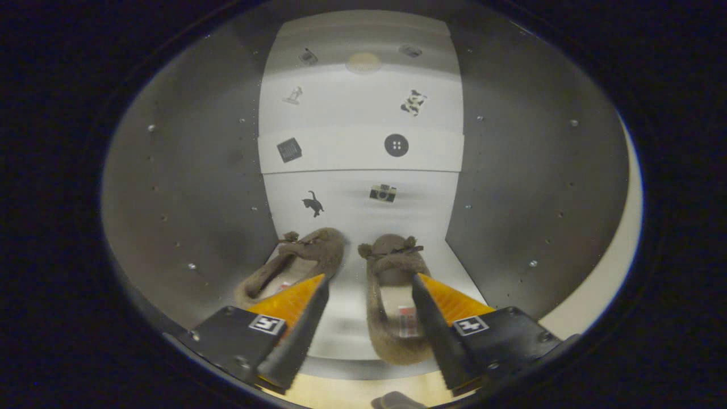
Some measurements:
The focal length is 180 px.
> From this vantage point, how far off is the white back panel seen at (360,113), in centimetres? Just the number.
22.9
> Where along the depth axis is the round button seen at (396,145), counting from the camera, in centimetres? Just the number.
25.0
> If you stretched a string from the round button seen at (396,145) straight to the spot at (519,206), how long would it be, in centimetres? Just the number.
18.9
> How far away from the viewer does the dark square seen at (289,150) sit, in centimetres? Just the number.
24.6
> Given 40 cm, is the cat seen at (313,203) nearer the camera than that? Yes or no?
yes
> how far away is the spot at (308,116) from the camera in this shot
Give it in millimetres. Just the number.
226
